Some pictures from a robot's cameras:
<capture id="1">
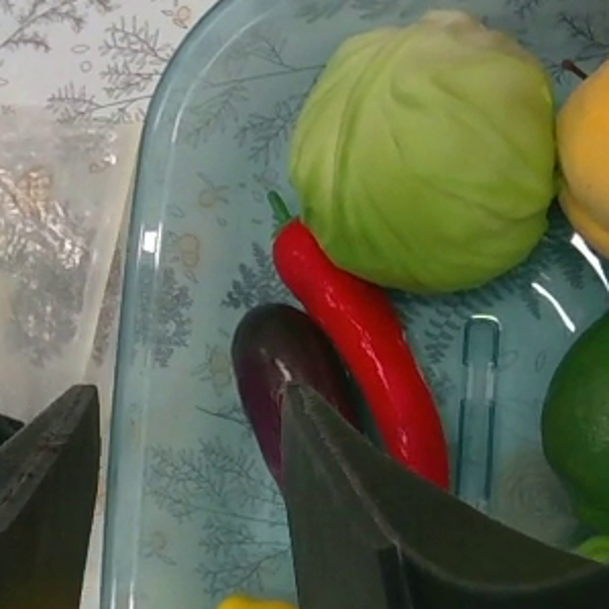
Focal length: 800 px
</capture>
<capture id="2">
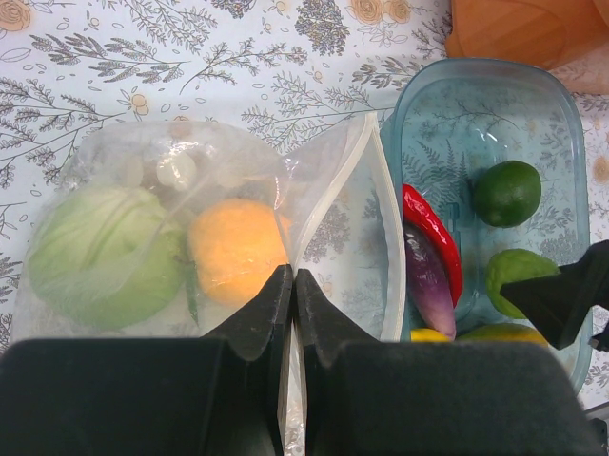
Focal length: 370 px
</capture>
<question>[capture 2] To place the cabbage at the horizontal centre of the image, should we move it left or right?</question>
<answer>right</answer>
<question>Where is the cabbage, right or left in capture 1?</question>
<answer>right</answer>
